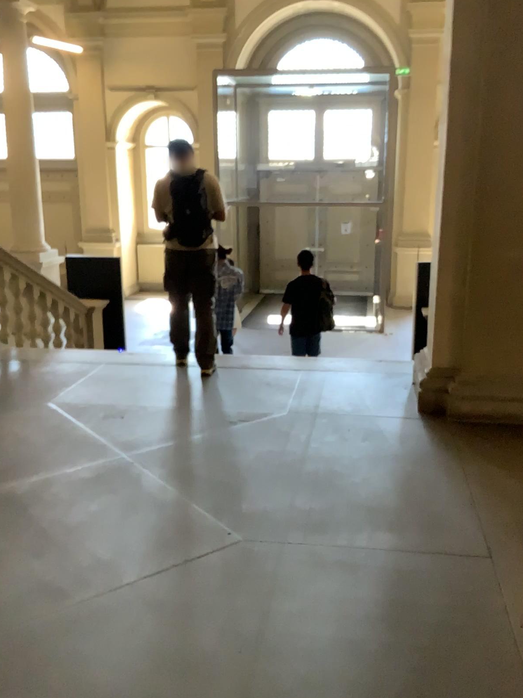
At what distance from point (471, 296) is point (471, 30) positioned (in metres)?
1.56

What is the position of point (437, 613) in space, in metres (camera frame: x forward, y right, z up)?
(2.49, 0.62, -0.93)

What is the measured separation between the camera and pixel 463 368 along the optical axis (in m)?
4.48

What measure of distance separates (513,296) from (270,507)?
208 centimetres

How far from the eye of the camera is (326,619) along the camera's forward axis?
2474mm

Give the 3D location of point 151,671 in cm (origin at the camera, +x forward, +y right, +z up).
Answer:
(222, -34, -100)

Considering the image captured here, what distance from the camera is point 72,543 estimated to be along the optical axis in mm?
2986

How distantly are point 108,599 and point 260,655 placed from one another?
0.63 meters

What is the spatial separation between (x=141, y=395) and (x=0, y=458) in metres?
1.25

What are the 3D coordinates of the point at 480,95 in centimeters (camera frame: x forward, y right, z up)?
(403, 127, 147)

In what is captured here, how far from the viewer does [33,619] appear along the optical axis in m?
2.48

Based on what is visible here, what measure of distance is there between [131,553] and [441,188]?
284 centimetres

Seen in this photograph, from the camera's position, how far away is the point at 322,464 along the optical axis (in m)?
3.77

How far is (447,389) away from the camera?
449cm

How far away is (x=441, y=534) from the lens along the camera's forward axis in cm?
302

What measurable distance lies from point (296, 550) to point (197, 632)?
0.64 meters

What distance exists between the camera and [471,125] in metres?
4.10

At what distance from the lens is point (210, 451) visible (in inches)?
156
